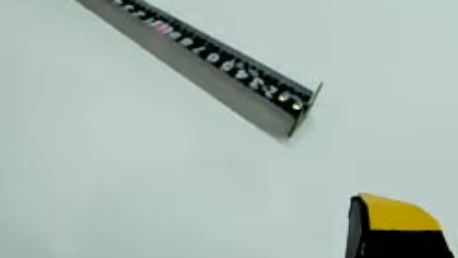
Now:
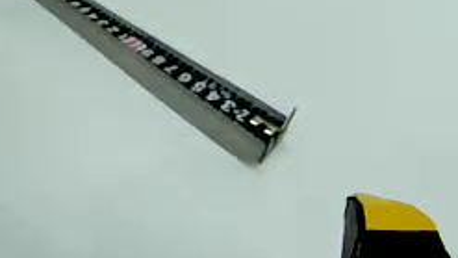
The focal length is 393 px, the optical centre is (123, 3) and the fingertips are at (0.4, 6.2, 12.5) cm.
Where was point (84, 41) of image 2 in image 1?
[110, 26]
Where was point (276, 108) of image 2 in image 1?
[302, 84]
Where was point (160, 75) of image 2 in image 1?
[188, 56]
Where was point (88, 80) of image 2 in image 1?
[116, 63]
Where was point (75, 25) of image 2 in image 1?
[100, 10]
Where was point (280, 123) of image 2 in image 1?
[307, 98]
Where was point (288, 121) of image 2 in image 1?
[314, 96]
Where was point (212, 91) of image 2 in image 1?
[240, 70]
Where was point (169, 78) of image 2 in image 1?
[198, 59]
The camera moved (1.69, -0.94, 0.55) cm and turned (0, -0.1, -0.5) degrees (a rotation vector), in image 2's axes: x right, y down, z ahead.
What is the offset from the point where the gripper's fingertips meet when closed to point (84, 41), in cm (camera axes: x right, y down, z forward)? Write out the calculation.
Same point in image 1: (110, 26)
Lens distortion: small
With the camera's turn undone = (110, 26) rotated by (0, 0.1, 0.5) degrees = (110, 26)
Parallax in x = 110 − 84 = 26 px
Pixels from centre = 110 − 123 = -13 px
Depth = (focal length × move right − pixels from centre × move ahead) ÷ parallax = (393 × 1.69 − (-13) × 0.55) ÷ 26 = (664.17 − (-7.15)) ÷ 26 = 671.32 ÷ 26 = 25.8 cm
Right of the camera = (x − centre x) × depth ÷ focal length = (84 − 123) × 25.8 ÷ 393 = -2.6 cm
Down from the camera = (y − centre y) × depth ÷ focal length = (41 − 3) × 25.8 ÷ 393 = 2.5 cm
Offset = (right, down, depth) − fingertips = (-2.6, 2.5, 25.8) − (0.4, 6.2, 12.5) = (-3.0, -3.7, 13.3) cm
Between the fingers? no
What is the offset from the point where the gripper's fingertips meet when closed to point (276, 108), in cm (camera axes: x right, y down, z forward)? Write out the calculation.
Same point in image 1: (302, 84)
Lens distortion: too large to triangulate
Estimated depth ≈ 20.1 cm
Right of the camera ≈ 8.5 cm
Down from the camera ≈ 5.8 cm
Offset = (right, down, depth) − fingertips = (8.5, 5.8, 20.1) − (0.4, 6.2, 12.5) = (8.1, -0.4, 7.6) cm
Between the fingers? no
